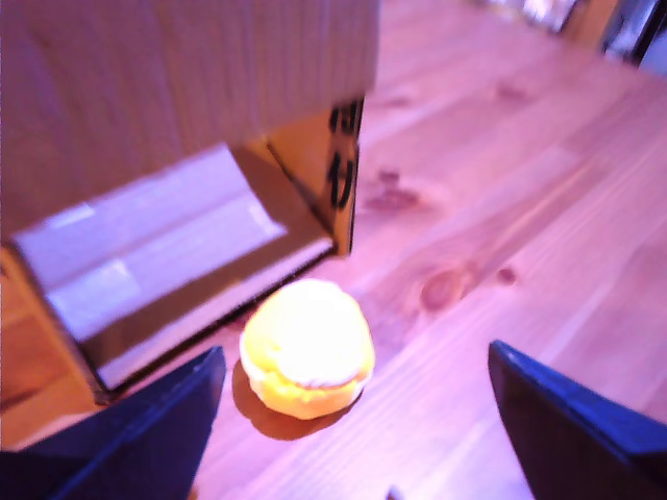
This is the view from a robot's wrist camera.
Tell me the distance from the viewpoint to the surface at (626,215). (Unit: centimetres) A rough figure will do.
29 centimetres.
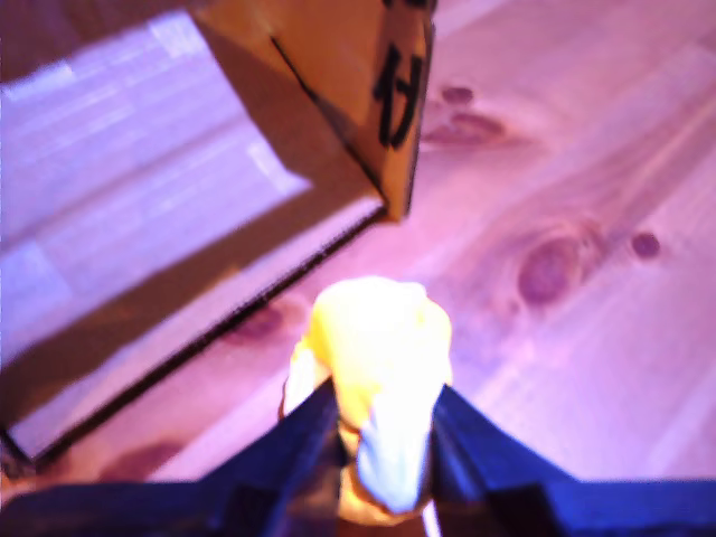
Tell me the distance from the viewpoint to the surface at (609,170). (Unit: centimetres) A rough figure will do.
22 centimetres.
